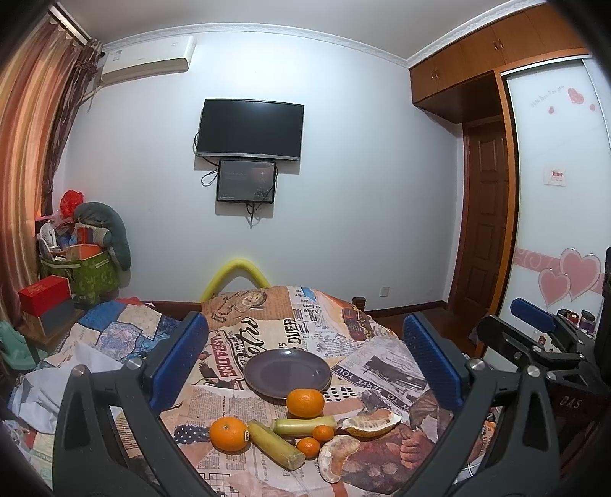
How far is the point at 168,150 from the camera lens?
4.518 feet

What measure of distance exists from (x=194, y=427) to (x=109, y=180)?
1.84 m

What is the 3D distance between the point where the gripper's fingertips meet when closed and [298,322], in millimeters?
660

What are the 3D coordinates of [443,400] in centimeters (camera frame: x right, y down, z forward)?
(5.3, 6.0, 6.5)

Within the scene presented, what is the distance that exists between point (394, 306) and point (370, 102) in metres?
1.87

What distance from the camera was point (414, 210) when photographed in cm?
196.0

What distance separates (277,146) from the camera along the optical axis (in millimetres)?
1509

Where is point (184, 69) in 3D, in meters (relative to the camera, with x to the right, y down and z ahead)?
(-0.952, -1.376, 1.252)

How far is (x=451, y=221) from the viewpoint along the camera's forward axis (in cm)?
210.9

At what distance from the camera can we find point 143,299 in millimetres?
1501

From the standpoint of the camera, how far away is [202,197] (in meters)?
1.51

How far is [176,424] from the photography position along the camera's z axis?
0.891 feet

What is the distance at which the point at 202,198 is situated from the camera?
4.959 feet

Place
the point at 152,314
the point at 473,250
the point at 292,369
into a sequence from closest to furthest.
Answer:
the point at 292,369
the point at 152,314
the point at 473,250

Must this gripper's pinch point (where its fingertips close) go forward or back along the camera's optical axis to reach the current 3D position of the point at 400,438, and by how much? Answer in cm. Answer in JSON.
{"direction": "forward", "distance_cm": 14.7}

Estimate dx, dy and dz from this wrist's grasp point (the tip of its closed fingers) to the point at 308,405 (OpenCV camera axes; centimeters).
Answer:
(0.3, 22.7, 19.2)

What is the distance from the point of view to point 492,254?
1.63 metres

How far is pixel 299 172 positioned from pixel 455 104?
1.58m

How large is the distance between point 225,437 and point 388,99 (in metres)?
2.33

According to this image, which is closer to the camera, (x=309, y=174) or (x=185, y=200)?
(x=185, y=200)

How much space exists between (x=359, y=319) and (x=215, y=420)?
2.143ft

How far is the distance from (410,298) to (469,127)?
1904mm

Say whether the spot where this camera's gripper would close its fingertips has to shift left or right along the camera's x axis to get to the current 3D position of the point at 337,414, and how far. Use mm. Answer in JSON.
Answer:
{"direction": "right", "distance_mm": 58}

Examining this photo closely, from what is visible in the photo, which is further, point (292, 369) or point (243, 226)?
point (243, 226)

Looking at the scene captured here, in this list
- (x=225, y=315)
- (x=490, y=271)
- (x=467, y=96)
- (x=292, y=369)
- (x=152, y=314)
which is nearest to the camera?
(x=292, y=369)

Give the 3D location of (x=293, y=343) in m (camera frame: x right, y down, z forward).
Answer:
(-0.037, 0.278, 0.633)
